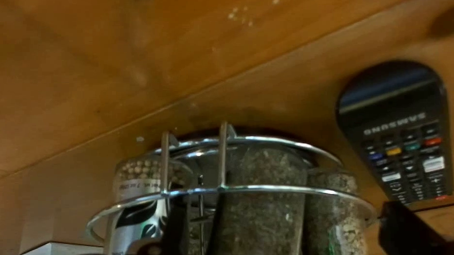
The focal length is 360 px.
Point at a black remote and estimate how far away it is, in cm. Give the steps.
Position in the image: (391, 105)
Edge pixels: (346, 137), (448, 127)
Apparent size = sqrt((448 - 346)**2 + (137 - 127)**2) = 102 px
True size ~ 4.6 cm
Depth = focal length * true size / apparent size = 360 * 4.6 / 102 = 16.2 cm
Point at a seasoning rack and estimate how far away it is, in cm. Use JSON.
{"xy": [194, 148], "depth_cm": 18.4}
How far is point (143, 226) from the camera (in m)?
0.172
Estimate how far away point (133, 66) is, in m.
0.140
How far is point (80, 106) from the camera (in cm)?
16.3
